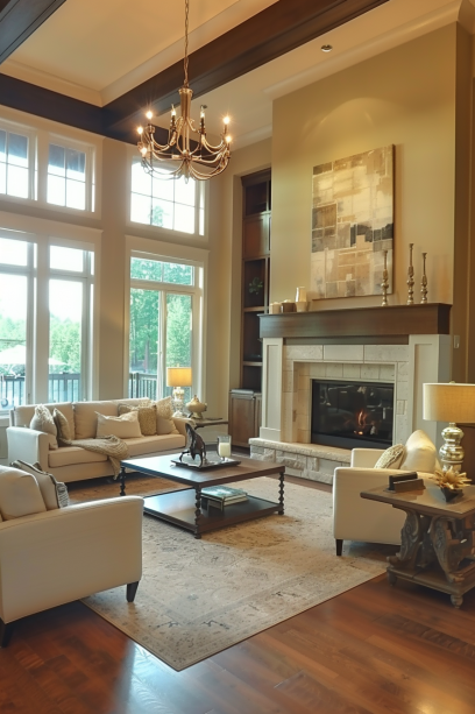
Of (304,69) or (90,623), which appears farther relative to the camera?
(304,69)

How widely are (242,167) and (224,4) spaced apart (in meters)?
3.24

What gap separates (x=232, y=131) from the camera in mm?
7902

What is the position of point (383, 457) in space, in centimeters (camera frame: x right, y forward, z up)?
(107, 400, -73)

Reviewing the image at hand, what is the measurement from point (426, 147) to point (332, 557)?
4.00m

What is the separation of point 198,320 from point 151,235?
4.86ft

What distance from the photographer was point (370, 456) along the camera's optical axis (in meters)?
4.43

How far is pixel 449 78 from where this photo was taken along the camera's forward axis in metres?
5.23

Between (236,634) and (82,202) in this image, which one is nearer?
(236,634)

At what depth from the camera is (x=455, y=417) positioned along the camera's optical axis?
3.46 metres

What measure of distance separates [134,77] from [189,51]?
0.96 m

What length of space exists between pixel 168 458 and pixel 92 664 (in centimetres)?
255

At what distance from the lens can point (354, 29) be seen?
18.0 feet

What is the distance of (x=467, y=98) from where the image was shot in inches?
212

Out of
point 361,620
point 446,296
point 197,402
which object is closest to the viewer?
point 361,620

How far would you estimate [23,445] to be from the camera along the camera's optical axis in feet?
17.9

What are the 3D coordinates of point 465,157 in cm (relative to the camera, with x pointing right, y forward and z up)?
(224, 540, 196)

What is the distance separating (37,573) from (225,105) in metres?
6.22

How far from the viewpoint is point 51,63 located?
249 inches

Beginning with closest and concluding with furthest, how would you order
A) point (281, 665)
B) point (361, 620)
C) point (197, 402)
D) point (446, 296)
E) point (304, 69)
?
1. point (281, 665)
2. point (361, 620)
3. point (446, 296)
4. point (304, 69)
5. point (197, 402)

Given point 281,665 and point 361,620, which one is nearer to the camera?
point 281,665

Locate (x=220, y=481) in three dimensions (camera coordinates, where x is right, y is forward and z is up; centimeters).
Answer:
(-13, 425, -96)

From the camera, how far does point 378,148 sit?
19.0 ft
